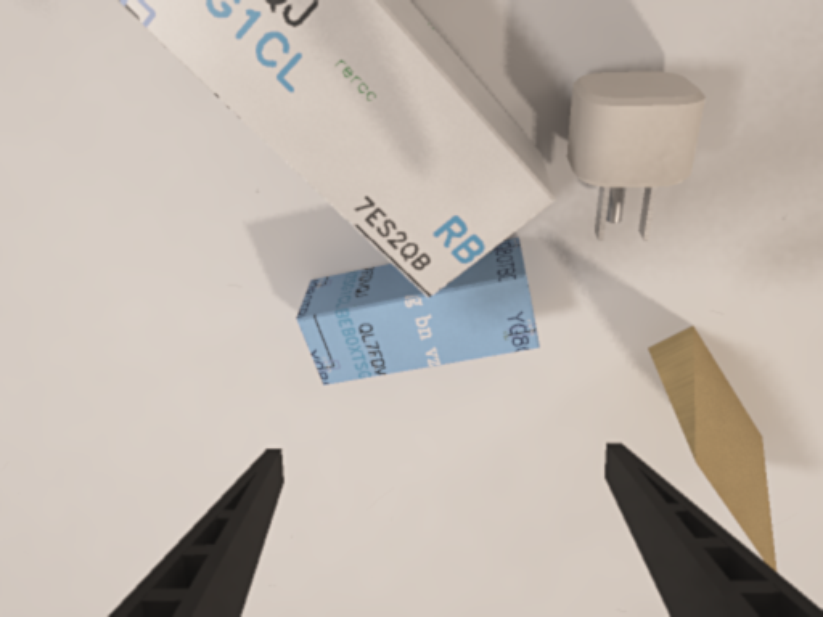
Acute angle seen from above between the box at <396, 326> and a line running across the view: 15 degrees
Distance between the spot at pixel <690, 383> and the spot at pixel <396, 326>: 10 centimeters
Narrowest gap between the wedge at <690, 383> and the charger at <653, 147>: 5 centimeters
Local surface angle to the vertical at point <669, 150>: 84 degrees
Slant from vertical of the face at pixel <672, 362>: 0 degrees
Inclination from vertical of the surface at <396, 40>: 89 degrees
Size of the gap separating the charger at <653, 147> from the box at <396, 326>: 2 centimeters
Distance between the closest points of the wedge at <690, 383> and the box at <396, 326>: 5 centimeters
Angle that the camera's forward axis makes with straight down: 32 degrees
